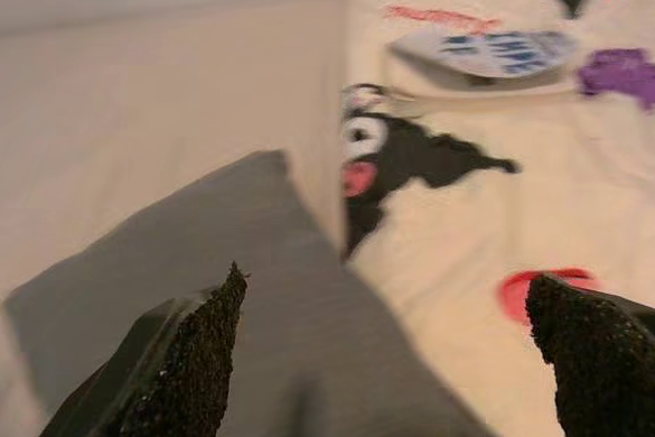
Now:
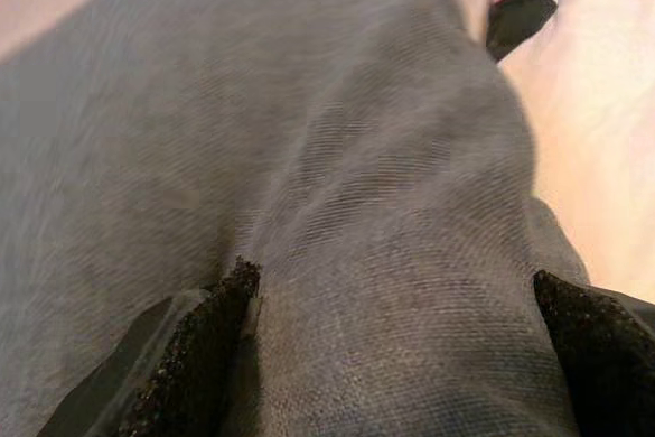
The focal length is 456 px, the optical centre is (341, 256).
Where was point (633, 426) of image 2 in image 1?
on the gripper
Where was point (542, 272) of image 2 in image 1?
on the gripper
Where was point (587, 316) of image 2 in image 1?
on the gripper
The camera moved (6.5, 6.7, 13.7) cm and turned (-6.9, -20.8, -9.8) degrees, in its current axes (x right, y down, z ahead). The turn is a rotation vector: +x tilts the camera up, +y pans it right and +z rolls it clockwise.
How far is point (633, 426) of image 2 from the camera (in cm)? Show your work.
Same point in image 1: it moves with the camera, so can't triangulate
Estimated depth ≈ 7.0 cm
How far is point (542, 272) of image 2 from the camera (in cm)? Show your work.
Same point in image 1: it moves with the camera, so can't triangulate
Estimated depth ≈ 9.6 cm
